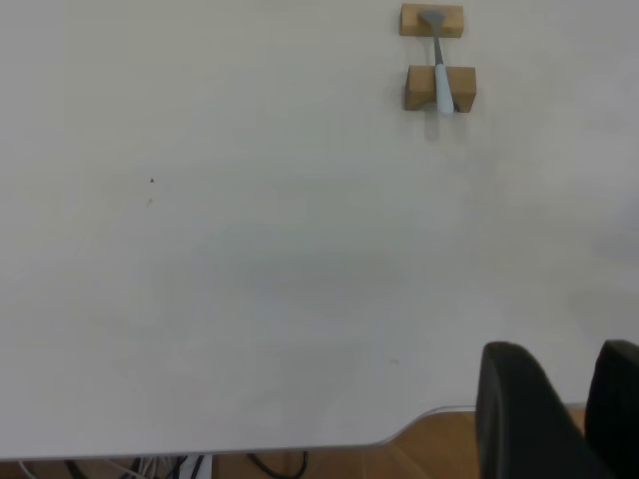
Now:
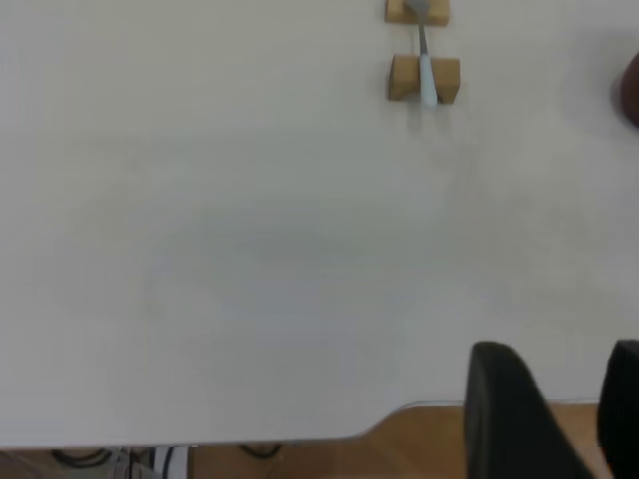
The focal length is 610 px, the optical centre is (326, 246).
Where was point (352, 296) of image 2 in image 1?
[373, 303]
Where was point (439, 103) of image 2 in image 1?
[456, 111]
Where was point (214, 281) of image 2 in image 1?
[235, 291]
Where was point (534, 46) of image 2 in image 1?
[549, 53]
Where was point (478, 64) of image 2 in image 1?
[494, 72]
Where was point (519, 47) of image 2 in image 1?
[534, 55]
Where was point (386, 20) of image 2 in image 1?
[401, 33]
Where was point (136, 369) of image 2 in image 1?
[160, 378]
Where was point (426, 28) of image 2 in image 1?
[441, 39]
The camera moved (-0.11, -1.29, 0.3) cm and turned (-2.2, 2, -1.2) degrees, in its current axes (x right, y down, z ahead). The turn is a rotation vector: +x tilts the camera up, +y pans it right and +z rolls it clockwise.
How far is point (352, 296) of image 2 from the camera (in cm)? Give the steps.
In image 1: (373, 303)
Lens distortion: small
Corrected for the turn = (373, 303) rotated by (2.2, -2, 1.2) degrees = (351, 280)
Disparity in y = 280 − 296 = -16 px
Pixels from centre = 280 − 246 = 34 px
Depth = (focal length × move down − pixels from centre × move ahead) ÷ disparity = (610 × (-1.29) − 34 × 0.3) ÷ (-16) = (-786.9 − 10.2) ÷ (-16) = -797.1 ÷ (-16) = 49.8 cm
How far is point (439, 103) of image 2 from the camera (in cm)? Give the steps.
In image 1: (456, 111)
Lens distortion: small
Corrected for the turn = (456, 111) rotated by (2.2, -2, 1.2) degrees = (438, 90)
Disparity in y = 90 − 103 = -13 px
Pixels from centre = 90 − 246 = -156 px
Depth = (focal length × move down − pixels from centre × move ahead) ÷ disparity = (610 × (-1.29) − (-156) × 0.3) ÷ (-13) = (-786.9 − (-46.8)) ÷ (-13) = -740.1 ÷ (-13) = 56.9 cm
